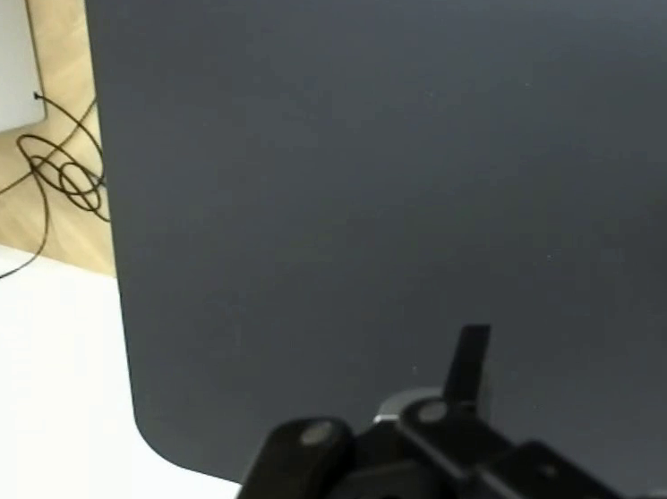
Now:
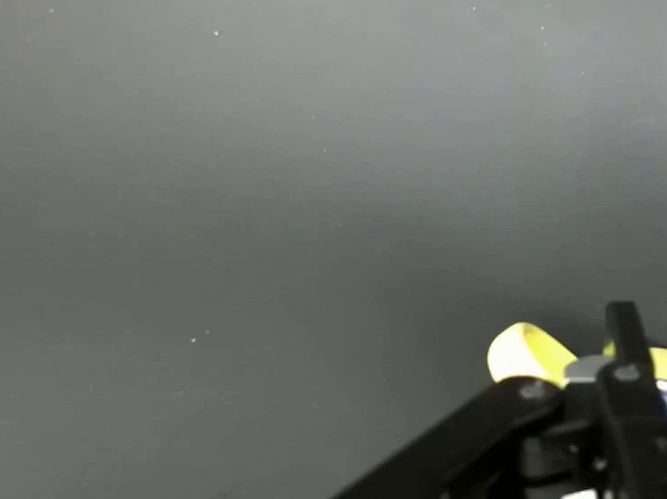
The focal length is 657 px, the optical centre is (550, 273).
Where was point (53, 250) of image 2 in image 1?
[463, 224]
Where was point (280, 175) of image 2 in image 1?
[580, 155]
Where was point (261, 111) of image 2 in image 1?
[562, 122]
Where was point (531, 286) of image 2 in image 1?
out of view
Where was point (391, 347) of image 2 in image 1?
[662, 235]
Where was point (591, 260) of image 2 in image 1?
out of view
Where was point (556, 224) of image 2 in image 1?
out of view
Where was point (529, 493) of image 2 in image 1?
on the gripper
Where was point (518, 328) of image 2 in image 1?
out of view
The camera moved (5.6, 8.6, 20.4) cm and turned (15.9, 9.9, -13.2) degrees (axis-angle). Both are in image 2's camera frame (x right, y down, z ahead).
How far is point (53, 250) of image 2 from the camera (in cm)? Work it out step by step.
In image 1: (463, 224)
Lens distortion: small
Corrected for the turn = (463, 224) rotated by (-15.9, -9.9, 13.2) degrees = (335, 375)
Parallax in x = 335 - 53 = 282 px
Pixels from centre = 335 - 550 = -215 px
Depth = (focal length × move right - pixels from centre × move ahead) / parallax = (657 × 5.6 - (-215) × 20.4) / 282 = (3679.2 - (-4386)) / 282 = 8065.2 / 282 = 28.6 cm
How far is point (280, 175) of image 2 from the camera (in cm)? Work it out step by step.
In image 1: (580, 155)
Lens distortion: small
Corrected for the turn = (580, 155) rotated by (-15.9, -9.9, 13.2) degrees = (472, 334)
Parallax in x = 472 - 280 = 192 px
Pixels from centre = 472 - 550 = -78 px
Depth = (focal length × move right - pixels from centre × move ahead) / parallax = (657 × 5.6 - (-78) × 20.4) / 192 = (3679.2 - (-1591.2)) / 192 = 5270.4 / 192 = 27.4 cm
